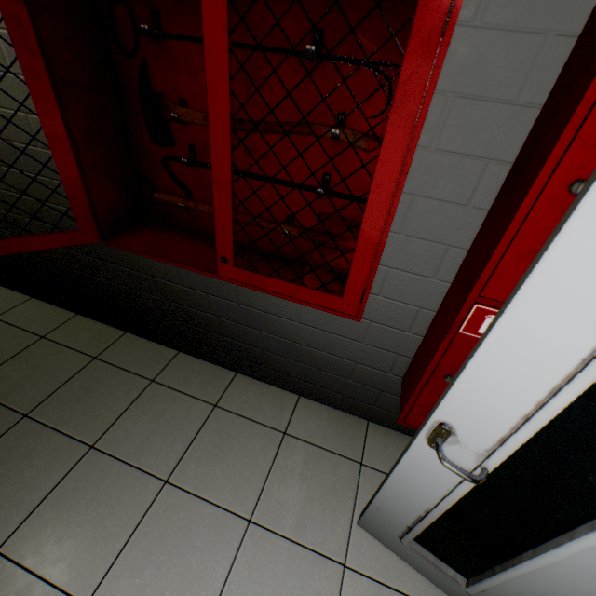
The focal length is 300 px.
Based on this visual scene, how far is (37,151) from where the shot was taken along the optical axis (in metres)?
1.68

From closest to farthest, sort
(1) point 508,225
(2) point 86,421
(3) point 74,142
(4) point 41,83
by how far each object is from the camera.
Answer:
(1) point 508,225, (4) point 41,83, (3) point 74,142, (2) point 86,421

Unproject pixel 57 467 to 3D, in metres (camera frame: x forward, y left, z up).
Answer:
(1.62, 1.31, -0.92)

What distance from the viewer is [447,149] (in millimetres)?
1054

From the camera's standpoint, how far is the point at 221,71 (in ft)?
2.87

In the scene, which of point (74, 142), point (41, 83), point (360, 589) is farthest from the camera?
point (360, 589)

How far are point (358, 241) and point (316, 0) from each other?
0.77 m

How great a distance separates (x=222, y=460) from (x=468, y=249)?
170 cm

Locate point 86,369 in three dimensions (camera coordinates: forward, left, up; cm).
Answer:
(212, 151, -51)

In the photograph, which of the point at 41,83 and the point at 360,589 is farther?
the point at 360,589

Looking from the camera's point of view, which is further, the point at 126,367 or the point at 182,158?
the point at 126,367

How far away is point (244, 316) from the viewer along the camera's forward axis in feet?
6.14

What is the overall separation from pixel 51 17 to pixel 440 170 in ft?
4.77

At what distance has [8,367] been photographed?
6.77ft

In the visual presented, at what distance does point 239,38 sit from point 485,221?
1114mm

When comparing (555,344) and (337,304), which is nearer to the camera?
(555,344)

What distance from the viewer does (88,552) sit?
4.47 ft

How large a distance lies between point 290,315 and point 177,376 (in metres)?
1.03

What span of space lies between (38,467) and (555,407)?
229 centimetres

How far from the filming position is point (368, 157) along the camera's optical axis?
1.14m

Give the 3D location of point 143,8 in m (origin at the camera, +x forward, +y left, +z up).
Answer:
(1.11, 0.57, 1.08)

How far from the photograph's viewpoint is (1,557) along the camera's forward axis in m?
1.32

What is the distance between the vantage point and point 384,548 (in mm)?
1495
